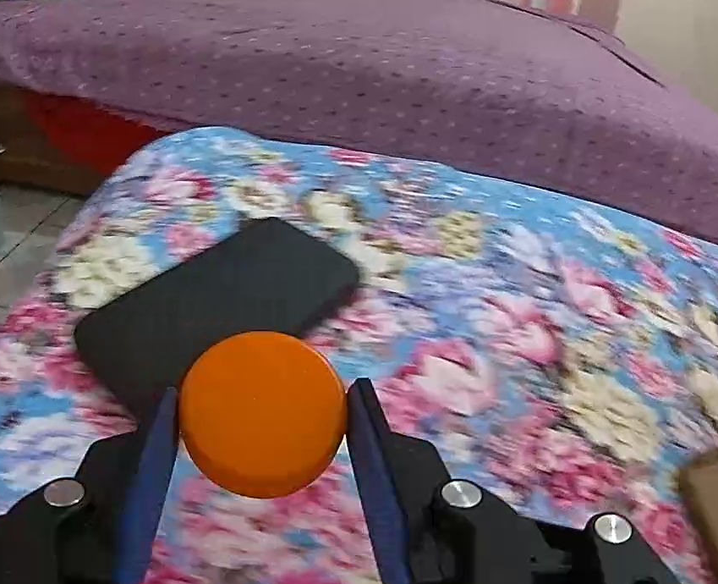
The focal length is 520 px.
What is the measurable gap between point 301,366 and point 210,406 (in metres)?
0.023

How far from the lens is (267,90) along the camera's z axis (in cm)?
90.0

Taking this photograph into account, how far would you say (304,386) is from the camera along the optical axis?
0.116 m

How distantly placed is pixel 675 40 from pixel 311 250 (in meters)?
2.407

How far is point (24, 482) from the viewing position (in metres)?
0.169

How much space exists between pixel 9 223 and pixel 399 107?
96.0 cm

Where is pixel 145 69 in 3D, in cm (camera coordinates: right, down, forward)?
(-40.3, -43.6, 89.4)

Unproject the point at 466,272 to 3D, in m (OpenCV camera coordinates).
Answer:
(0.069, -0.012, 0.329)

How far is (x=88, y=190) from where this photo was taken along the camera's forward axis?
1.091 m

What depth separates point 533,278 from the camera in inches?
13.22

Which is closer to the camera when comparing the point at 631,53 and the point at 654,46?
the point at 631,53

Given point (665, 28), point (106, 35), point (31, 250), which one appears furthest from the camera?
point (665, 28)

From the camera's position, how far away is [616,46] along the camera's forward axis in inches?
62.05

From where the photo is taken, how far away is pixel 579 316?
0.318m

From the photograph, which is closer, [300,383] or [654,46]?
[300,383]

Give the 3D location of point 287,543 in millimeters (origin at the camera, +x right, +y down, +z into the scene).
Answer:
(-24, 96, 182)

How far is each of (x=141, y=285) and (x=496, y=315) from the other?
201 mm

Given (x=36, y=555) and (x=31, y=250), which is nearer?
(x=36, y=555)

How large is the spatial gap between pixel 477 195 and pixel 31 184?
1267mm

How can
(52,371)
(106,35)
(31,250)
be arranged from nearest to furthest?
(52,371) → (106,35) → (31,250)

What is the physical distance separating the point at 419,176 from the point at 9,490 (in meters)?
0.353

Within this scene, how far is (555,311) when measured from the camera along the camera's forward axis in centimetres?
31.7

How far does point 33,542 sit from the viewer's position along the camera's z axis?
0.182 feet
